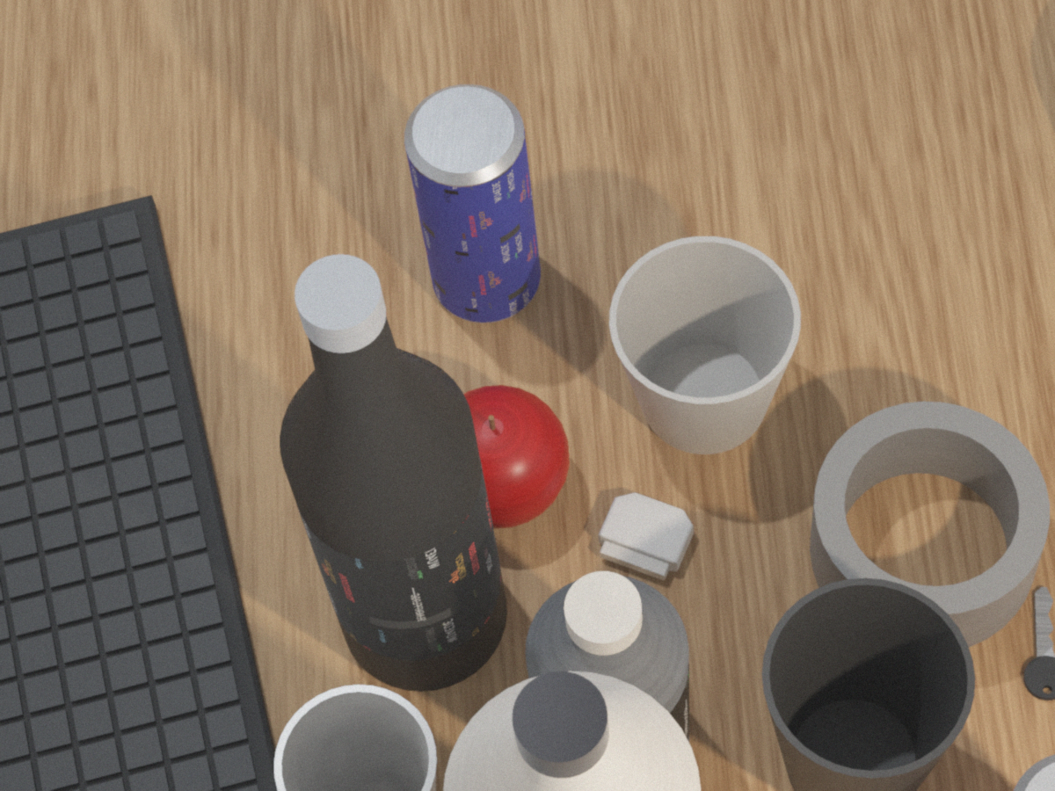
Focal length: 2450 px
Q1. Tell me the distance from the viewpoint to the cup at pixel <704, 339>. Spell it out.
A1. One hundred seventeen centimetres

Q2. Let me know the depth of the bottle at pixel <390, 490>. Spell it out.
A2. Ninety-three centimetres

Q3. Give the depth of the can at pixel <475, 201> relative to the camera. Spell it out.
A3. One hundred eight centimetres

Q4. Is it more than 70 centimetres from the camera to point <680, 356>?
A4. Yes

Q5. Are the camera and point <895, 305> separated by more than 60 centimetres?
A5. Yes

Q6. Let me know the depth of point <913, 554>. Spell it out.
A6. One hundred twelve centimetres

